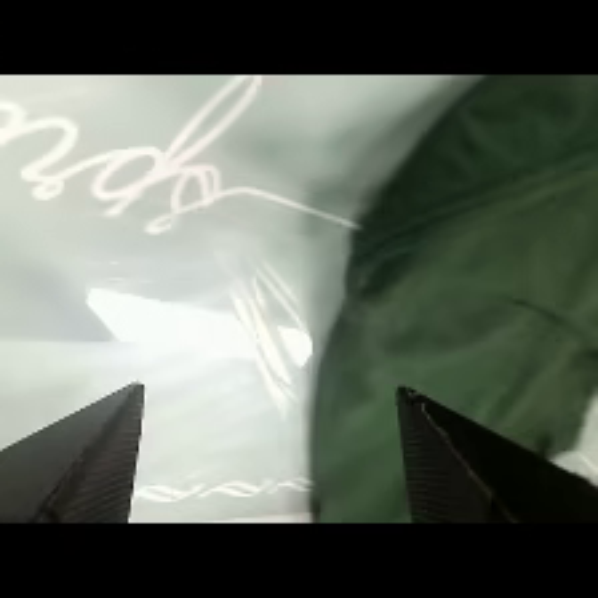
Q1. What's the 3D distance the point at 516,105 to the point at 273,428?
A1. 14.5 centimetres

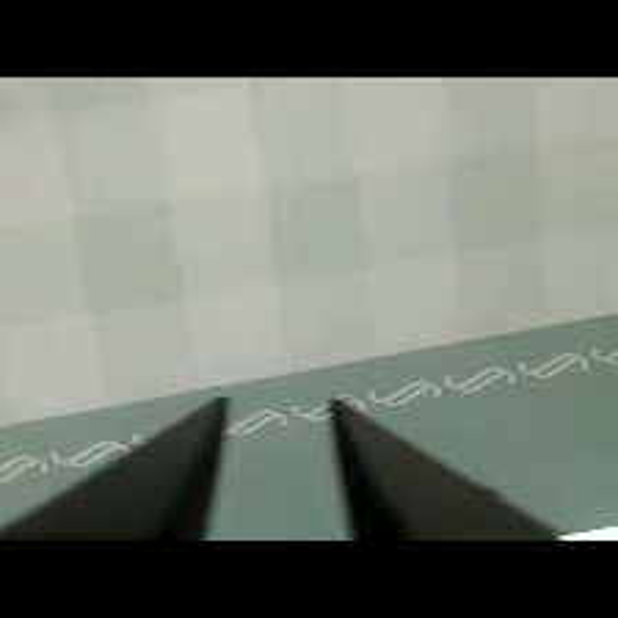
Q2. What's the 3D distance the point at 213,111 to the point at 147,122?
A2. 2.7 centimetres

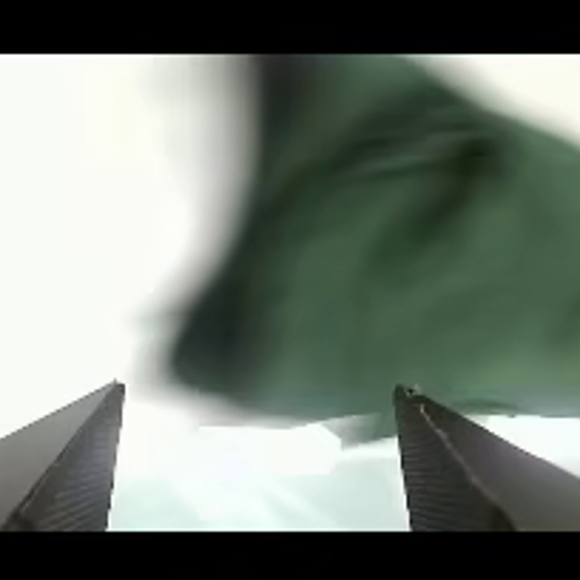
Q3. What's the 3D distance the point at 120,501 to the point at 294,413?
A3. 9.4 centimetres

